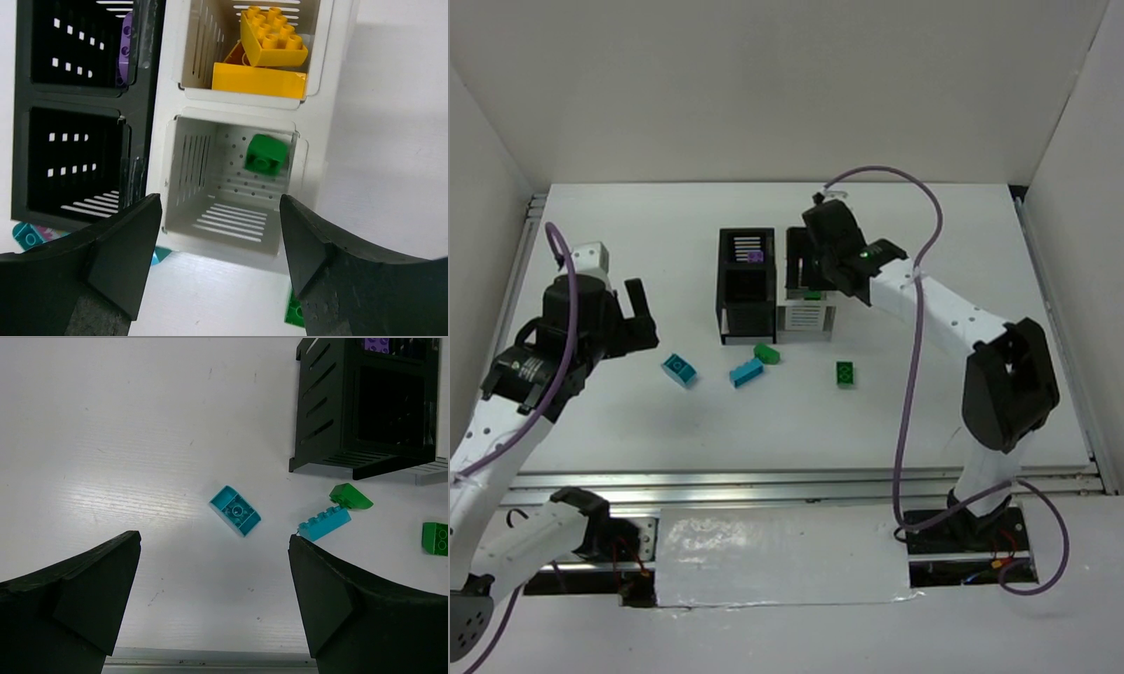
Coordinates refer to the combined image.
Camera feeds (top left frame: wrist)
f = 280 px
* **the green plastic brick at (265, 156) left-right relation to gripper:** Right
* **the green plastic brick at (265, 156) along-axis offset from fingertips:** 8 cm
